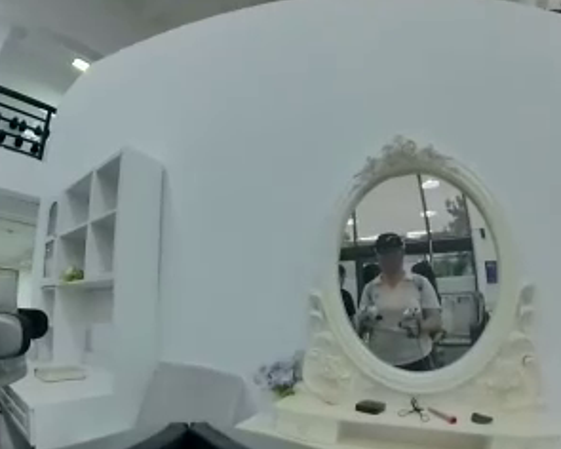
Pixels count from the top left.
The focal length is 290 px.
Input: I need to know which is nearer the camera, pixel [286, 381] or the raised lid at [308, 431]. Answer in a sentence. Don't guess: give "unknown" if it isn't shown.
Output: unknown
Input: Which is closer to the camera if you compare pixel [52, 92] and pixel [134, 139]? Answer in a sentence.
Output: I'd say pixel [134, 139].
